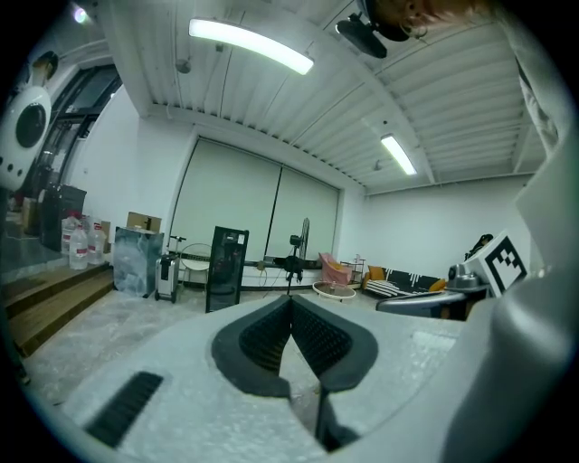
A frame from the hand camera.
- Camera-to-black cabinet at x=225, y=269 range (metres)? No need to be exact.
- 1.4 m
- Roughly how far is the surface at x=280, y=216 from the black cabinet at x=225, y=269 in the actual scene (metres)? No need to be exact.
- 1.7 m
- Please tell me the depth of the surface at x=280, y=216 as seen from the camera. Give it in metres. No need to be exact.
- 2.8 m
